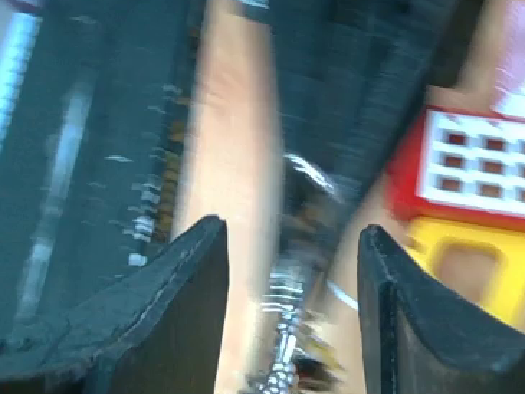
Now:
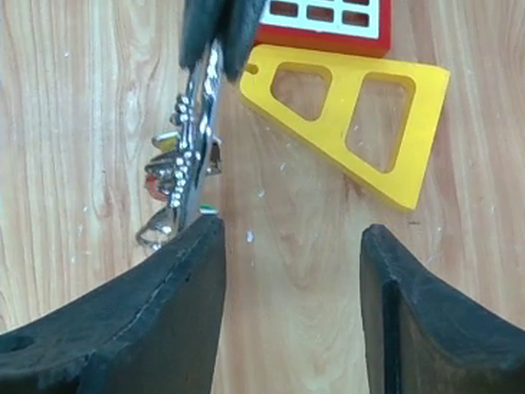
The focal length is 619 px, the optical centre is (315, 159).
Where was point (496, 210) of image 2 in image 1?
out of view
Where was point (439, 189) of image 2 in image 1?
out of view
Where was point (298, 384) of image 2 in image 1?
out of view
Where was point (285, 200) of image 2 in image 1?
hidden
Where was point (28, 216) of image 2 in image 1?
hidden
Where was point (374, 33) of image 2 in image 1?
out of view
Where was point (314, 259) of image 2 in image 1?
out of view
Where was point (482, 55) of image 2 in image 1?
out of view
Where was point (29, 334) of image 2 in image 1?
on the gripper
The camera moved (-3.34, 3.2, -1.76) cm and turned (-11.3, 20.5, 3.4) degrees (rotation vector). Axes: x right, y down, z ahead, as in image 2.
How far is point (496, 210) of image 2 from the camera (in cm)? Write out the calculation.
In image 1: out of view, so can't triangulate
Depth by eye ≈ 40.2 cm
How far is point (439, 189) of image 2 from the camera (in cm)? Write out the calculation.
In image 1: out of view, so can't triangulate
Depth by eye ≈ 39.6 cm
